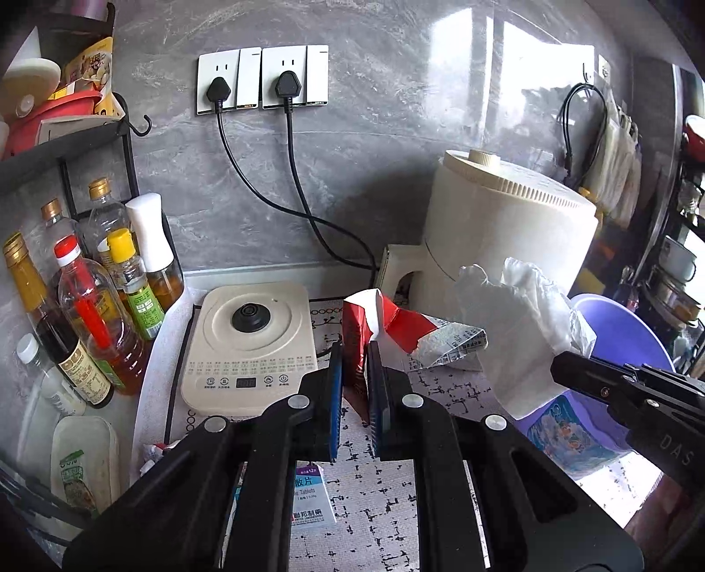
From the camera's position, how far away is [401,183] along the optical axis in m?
0.40

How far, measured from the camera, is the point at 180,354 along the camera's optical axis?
32.4cm

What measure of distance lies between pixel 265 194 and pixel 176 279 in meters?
0.18

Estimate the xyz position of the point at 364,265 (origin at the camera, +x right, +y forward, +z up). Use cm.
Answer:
(2.1, 45.1, 2.7)

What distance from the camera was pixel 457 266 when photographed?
0.27 meters

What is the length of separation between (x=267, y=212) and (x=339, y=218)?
0.361ft

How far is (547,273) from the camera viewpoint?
235 mm

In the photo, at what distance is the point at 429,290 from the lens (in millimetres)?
328

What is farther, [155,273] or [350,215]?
[350,215]

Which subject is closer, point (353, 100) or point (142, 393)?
point (142, 393)

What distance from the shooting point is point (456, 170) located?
25.6cm

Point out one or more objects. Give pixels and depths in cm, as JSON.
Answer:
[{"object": "cream induction hob", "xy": [251, 347], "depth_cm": 32.1}, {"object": "torn red-and-white carton", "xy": [387, 326], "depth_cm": 13.3}, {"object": "wall sockets", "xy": [263, 79], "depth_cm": 26.0}]

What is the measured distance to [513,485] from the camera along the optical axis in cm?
4.0

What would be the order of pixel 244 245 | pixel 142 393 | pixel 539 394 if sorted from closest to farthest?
pixel 539 394, pixel 142 393, pixel 244 245

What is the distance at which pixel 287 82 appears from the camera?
0.26 m

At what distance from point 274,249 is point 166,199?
0.644 ft

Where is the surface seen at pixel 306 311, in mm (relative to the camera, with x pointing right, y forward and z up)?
(-66, 385, -42)

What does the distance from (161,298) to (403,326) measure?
0.36 m
